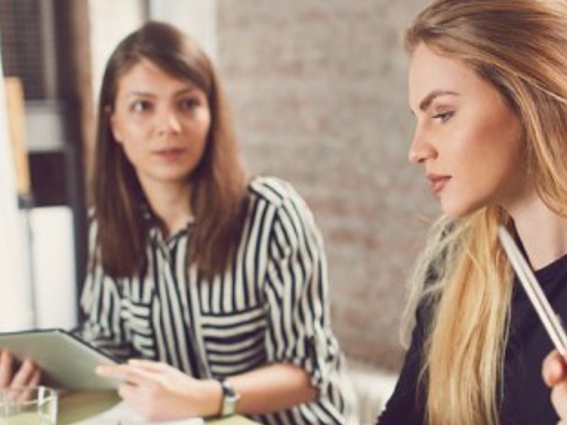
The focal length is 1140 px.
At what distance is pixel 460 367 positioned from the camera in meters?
1.48

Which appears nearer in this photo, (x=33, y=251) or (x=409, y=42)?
(x=409, y=42)

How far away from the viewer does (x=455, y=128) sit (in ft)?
4.93

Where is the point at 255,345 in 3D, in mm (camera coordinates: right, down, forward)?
(-54, 261, 2227)

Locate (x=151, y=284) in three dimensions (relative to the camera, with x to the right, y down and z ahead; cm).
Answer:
(-26, 14, 231)

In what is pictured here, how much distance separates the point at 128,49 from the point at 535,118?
44.4 inches

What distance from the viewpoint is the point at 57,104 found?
5.22m

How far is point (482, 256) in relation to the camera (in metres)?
1.57

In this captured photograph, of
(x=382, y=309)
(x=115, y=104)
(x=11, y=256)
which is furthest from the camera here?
(x=11, y=256)

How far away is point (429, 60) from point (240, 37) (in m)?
2.85

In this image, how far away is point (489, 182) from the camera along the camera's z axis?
149 centimetres

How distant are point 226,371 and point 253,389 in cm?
25

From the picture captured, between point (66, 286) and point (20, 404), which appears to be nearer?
point (20, 404)

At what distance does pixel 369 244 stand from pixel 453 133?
2.17 meters

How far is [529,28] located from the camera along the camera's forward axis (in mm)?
1459

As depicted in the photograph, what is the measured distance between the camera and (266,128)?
4.22 meters

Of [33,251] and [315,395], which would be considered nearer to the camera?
[315,395]

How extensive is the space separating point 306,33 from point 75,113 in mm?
1702

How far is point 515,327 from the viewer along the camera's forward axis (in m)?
1.48

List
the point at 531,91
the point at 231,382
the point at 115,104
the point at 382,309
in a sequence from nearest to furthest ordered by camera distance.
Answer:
the point at 531,91 → the point at 231,382 → the point at 115,104 → the point at 382,309

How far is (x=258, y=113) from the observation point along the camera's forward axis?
425 cm

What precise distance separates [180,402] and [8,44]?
3800 millimetres

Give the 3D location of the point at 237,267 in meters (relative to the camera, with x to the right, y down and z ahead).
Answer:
(-0.09, 0.11, 2.21)
